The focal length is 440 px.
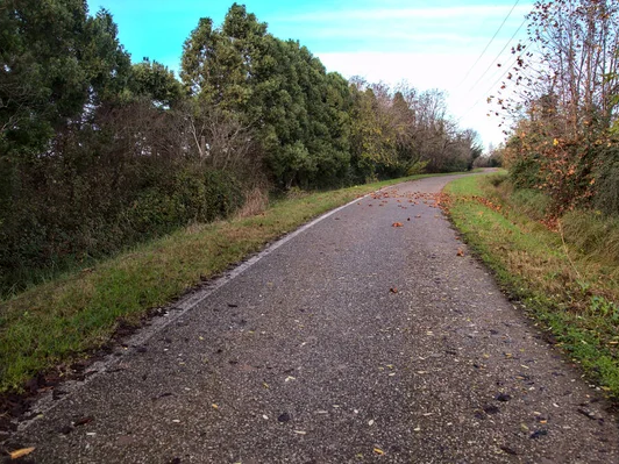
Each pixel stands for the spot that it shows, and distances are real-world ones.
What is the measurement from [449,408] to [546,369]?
1.07 meters

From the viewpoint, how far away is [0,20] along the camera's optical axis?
9.50 m

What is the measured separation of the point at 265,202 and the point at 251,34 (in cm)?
954

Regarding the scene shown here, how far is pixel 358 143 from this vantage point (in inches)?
1352

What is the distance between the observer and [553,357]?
11.7 ft

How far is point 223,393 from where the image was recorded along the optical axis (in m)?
2.92

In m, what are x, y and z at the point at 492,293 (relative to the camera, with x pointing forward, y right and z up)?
(5.21, 2.17, -0.73)

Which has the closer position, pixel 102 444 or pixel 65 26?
pixel 102 444

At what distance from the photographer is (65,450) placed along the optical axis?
7.55ft

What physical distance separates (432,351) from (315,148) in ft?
75.3

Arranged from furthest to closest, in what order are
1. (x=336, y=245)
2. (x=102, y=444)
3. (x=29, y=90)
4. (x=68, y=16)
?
(x=68, y=16), (x=29, y=90), (x=336, y=245), (x=102, y=444)

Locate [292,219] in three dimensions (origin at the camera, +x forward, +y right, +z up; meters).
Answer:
(10.82, -0.42, 0.32)

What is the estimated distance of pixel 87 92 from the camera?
634 inches

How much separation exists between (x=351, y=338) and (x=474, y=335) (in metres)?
1.12

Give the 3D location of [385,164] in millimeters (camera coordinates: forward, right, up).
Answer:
(38821, 6756, 5997)

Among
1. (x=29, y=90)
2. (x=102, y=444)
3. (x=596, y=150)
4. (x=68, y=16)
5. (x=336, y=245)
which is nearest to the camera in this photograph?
(x=102, y=444)

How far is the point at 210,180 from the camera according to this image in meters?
12.3

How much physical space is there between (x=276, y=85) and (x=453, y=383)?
63.6 ft

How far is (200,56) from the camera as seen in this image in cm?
1936

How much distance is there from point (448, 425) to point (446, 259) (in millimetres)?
4528

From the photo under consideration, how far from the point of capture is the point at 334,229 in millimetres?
9762

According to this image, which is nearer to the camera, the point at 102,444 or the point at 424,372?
the point at 102,444
